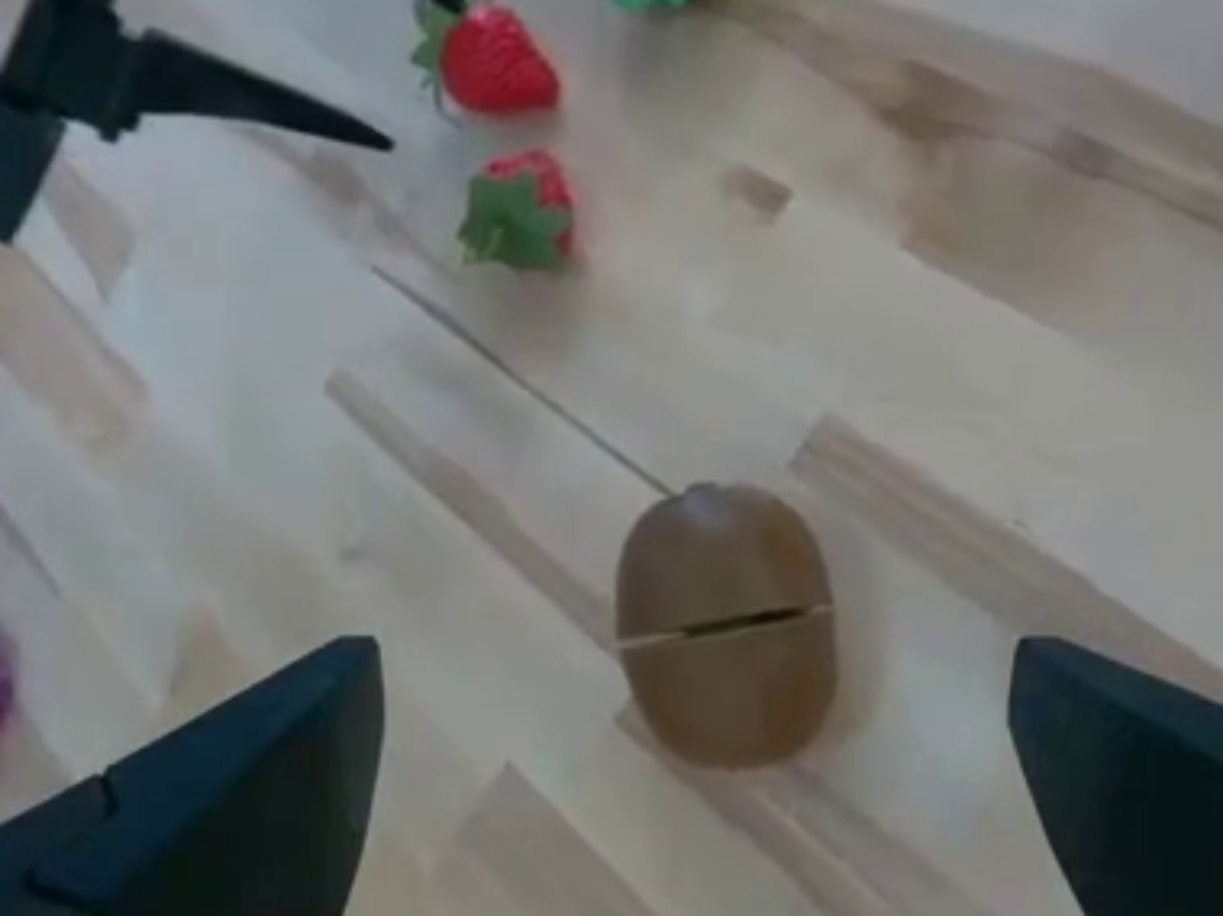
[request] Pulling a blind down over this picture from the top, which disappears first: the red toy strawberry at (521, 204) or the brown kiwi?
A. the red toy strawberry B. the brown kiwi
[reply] A
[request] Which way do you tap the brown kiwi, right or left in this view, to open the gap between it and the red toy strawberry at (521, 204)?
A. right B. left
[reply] A
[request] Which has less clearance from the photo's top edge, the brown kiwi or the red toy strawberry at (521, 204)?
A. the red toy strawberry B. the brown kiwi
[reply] A
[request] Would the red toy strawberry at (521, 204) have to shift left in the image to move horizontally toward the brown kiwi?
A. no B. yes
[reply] A
